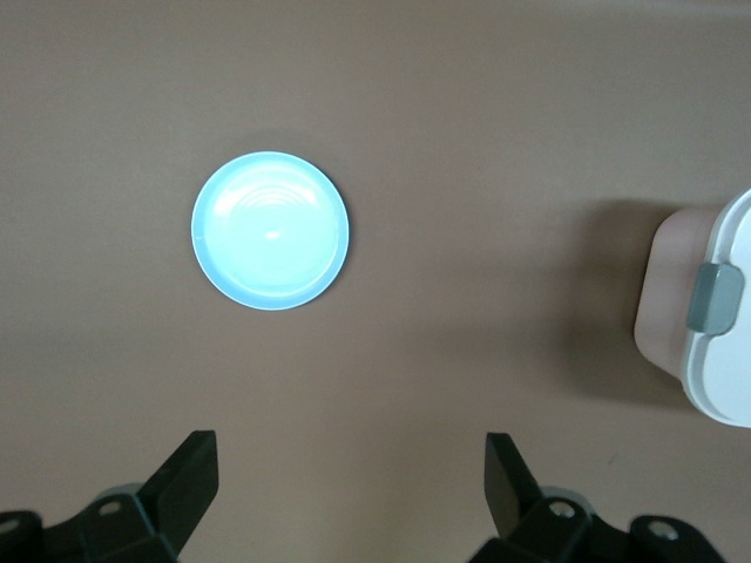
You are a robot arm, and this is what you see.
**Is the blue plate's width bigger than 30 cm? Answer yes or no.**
no

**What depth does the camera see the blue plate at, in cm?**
54.7

